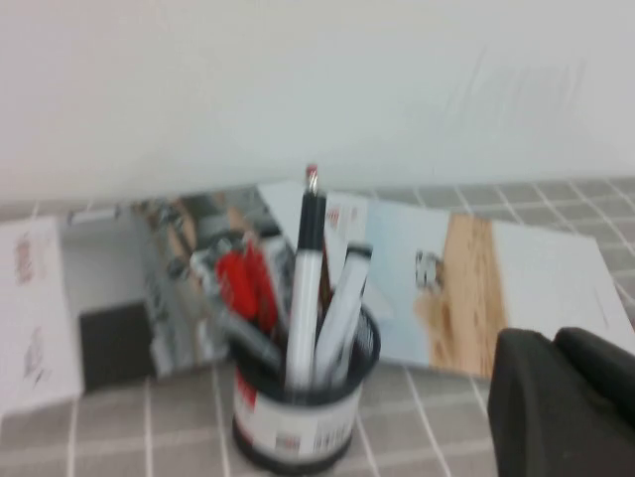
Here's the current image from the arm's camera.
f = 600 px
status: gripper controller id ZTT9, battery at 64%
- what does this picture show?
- a black and white cup holding several pens or markers sits on a surface with lines across it, with some printed sheets behind it.
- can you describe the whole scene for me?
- a black and white cup full of pen-like items, including white and red ones, stands on a greyish surface marked with a grid of lines. behind it are some flat printed sheets or cards, and a plain pale wall fills the background. a dark blurry shape, likely part of the gripper, pokes in at the lower right.
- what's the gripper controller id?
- the gripper controller id is ZTT9.
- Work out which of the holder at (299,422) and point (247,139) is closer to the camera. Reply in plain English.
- The holder at (299,422) is nearer.
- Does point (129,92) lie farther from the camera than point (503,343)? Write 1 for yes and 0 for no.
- 1
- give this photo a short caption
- pens in a black and white cup
